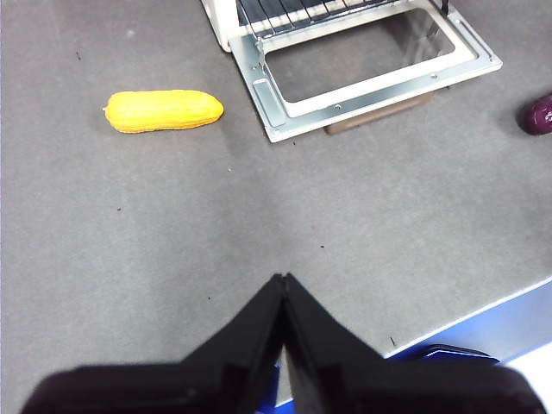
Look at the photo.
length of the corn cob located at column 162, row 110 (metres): 0.138
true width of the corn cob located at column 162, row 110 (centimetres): 4.6
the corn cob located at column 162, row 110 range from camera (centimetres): 45.8
